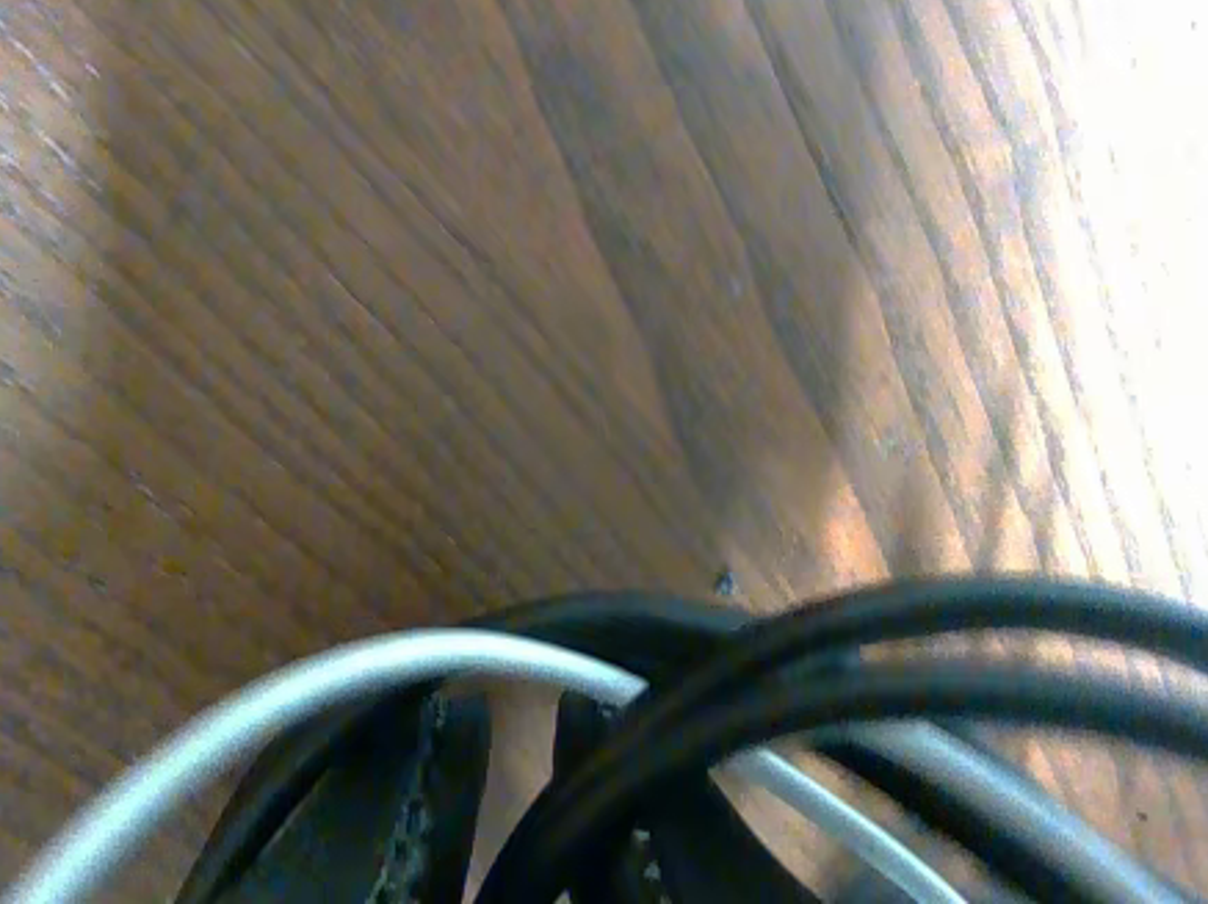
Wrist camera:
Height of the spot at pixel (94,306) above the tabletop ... 0.0 cm
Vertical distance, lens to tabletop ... 8.2 cm
